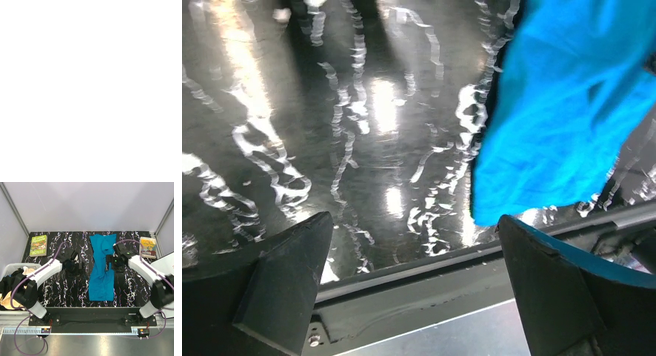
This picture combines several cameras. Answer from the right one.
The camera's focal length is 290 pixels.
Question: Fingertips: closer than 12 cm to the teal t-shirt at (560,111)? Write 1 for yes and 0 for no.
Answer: 0

